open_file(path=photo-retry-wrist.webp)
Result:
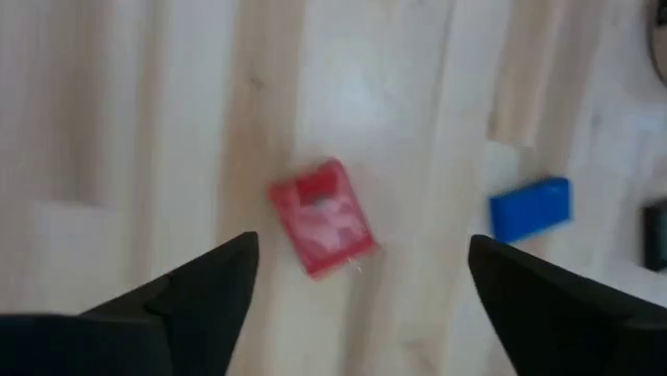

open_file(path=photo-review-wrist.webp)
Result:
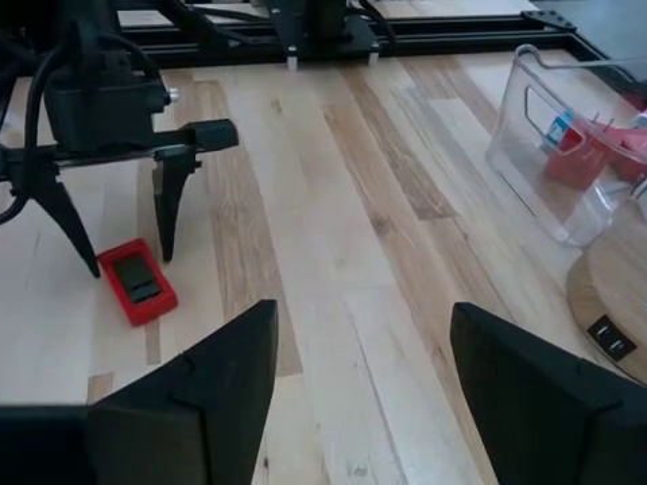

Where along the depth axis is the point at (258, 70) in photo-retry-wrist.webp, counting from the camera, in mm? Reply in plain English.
Estimated at 193mm.
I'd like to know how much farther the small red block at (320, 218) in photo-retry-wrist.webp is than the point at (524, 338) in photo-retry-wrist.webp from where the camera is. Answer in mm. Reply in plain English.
Approximately 110mm.
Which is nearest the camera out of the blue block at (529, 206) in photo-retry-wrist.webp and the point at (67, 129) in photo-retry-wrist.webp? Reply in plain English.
Going with the point at (67, 129) in photo-retry-wrist.webp.
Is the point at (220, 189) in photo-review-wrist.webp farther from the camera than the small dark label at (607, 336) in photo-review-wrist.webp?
Yes
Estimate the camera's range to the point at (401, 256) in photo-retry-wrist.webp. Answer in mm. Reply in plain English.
Its depth is about 241mm.
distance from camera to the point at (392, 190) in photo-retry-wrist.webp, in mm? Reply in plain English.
The point at (392, 190) in photo-retry-wrist.webp sits about 230mm away.
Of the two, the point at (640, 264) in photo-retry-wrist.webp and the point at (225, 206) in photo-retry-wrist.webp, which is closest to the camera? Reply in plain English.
Pretty sure it's the point at (225, 206) in photo-retry-wrist.webp.
